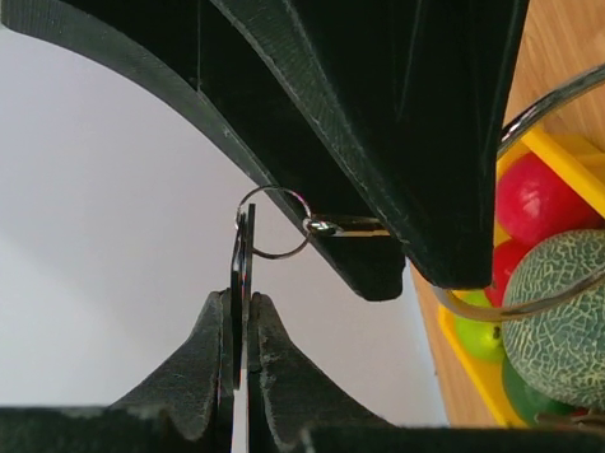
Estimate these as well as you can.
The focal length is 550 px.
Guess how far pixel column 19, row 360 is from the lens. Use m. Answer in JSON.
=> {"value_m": 0.682}
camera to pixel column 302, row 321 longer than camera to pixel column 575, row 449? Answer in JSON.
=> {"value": true}
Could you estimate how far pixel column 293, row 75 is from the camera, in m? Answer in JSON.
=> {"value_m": 0.104}
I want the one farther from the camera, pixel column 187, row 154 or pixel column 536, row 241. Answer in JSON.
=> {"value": "pixel column 187, row 154"}
